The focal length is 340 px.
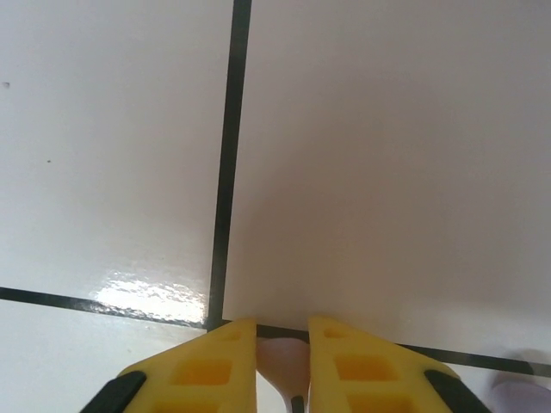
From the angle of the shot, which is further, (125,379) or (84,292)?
(84,292)

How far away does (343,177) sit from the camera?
0.08 metres

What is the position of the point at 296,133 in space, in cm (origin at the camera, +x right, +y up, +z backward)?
(0.5, 1.8, -8.0)

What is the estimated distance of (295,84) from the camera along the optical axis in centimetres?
7.7

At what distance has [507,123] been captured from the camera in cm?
7.6

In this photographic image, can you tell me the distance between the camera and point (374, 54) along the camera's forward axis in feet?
0.24

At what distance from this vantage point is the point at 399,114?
7.7 cm

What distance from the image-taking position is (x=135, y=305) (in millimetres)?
94

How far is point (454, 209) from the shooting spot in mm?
82

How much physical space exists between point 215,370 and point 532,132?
8.8 cm

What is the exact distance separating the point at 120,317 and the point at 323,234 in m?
0.06

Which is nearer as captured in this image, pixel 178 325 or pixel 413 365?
pixel 413 365

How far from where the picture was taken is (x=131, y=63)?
0.08 metres

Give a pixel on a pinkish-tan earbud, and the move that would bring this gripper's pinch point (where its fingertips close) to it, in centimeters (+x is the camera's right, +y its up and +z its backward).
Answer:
(283, 362), offset (0.0, -0.5, 0.5)

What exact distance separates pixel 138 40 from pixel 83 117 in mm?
23

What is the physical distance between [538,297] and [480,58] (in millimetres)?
62

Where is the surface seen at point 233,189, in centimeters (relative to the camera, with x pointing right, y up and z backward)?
(-1.0, 0.5, -8.4)
